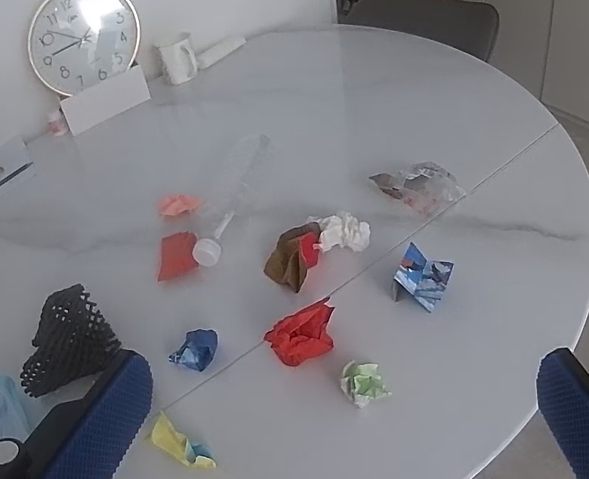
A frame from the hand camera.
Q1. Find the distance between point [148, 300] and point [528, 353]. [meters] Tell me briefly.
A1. The actual distance between point [148, 300] and point [528, 353] is close to 0.430 meters.

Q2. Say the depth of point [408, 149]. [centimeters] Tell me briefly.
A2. From the lens, point [408, 149] is about 68.3 centimeters away.

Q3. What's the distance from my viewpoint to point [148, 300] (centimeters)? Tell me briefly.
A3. The z-distance from the camera to point [148, 300] is 54.1 centimeters.

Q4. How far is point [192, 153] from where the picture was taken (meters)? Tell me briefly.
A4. From the viewpoint of this photo, point [192, 153] is 0.761 meters away.

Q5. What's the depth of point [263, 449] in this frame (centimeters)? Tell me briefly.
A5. The camera sees point [263, 449] at a depth of 39.1 centimeters.

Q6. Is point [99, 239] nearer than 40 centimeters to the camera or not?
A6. no

